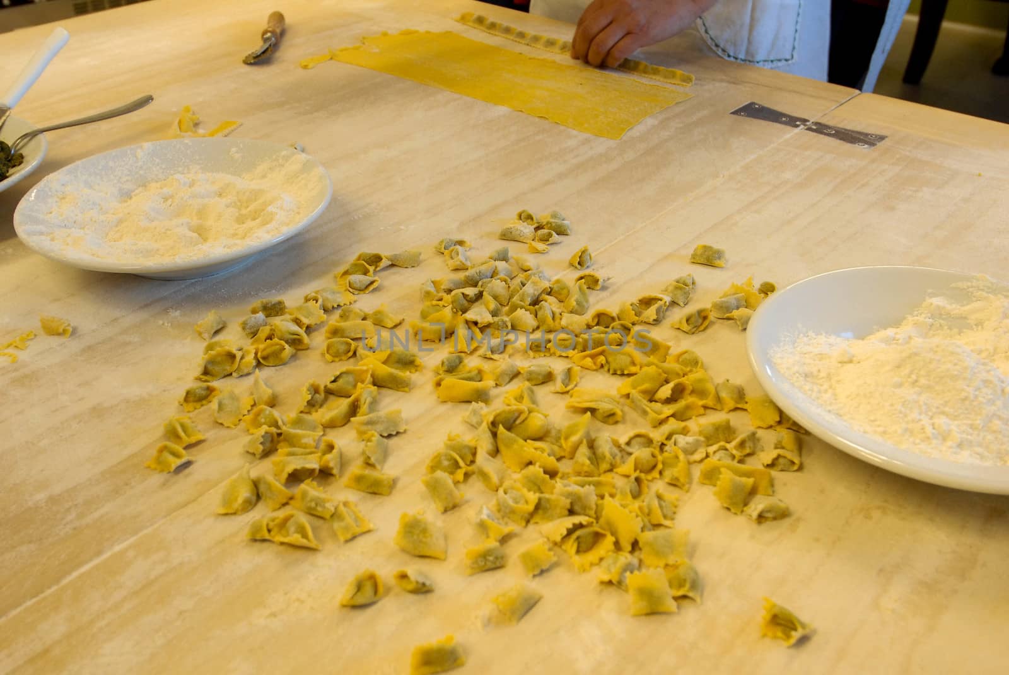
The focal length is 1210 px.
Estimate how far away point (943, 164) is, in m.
0.985
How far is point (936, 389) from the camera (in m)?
0.678
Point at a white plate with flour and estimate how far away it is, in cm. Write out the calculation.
Pixel: (174, 205)
Edges: (14, 226), (332, 186)
Apparent size = √((332 − 14)² + (226 − 186)²) = 321 px
True size ≈ 23.2 cm
Distance from the camera = focal length × true size / apparent size = 1210 × 23.2 / 321 = 87.5 cm
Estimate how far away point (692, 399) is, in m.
0.732
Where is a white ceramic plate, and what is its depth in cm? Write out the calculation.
Pixel: (159, 169)
Edges: (14, 217), (329, 181)
Apparent size = √((329 − 14)² + (217 − 181)²) = 317 px
True size ≈ 23.8 cm
Distance from the camera = focal length × true size / apparent size = 1210 × 23.8 / 317 = 90.8 cm
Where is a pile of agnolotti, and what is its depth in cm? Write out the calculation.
Pixel: (506, 428)
Edges: (183, 398), (798, 438)
Apparent size = √((798 − 183)² + (438 − 398)²) = 616 px
True size ≈ 36.4 cm
Distance from the camera = focal length × true size / apparent size = 1210 × 36.4 / 616 = 71.5 cm
